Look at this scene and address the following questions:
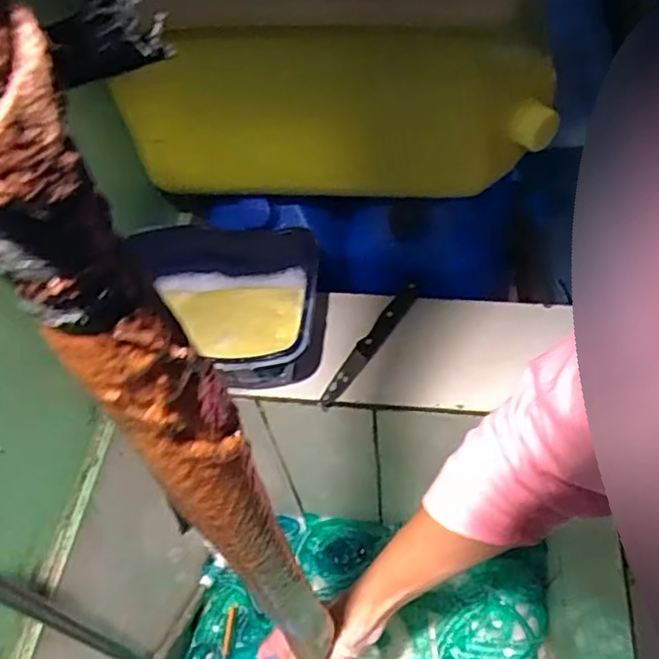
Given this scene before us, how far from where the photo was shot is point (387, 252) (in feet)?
2.357

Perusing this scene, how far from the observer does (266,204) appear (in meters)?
0.683

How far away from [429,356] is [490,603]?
389 millimetres

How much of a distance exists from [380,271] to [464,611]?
18.06 inches

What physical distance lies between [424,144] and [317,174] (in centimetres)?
10.7

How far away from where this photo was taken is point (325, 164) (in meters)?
0.602

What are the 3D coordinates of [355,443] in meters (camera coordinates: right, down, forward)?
(0.040, 0.173, 0.943)

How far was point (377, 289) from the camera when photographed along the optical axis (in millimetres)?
754

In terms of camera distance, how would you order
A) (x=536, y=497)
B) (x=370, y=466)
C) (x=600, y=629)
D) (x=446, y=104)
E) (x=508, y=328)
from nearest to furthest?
(x=536, y=497)
(x=446, y=104)
(x=508, y=328)
(x=600, y=629)
(x=370, y=466)

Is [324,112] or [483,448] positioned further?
[324,112]

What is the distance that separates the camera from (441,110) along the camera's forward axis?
0.565 metres

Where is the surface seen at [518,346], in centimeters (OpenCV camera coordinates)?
(19.2, 1.7, 62.1)

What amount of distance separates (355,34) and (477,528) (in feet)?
1.314

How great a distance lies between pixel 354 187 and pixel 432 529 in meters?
0.336

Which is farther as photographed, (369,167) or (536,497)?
(369,167)

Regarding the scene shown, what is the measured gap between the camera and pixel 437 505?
1.588 feet

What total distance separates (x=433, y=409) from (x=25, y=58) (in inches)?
20.84

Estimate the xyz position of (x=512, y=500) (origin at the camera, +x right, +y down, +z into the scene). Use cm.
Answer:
(13.3, 12.4, 44.2)

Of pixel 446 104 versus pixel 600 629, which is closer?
pixel 446 104

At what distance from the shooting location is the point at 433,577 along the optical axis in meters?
0.504

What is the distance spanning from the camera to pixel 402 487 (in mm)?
762

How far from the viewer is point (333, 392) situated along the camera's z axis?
0.607 m

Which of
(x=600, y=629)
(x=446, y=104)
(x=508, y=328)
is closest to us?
(x=446, y=104)
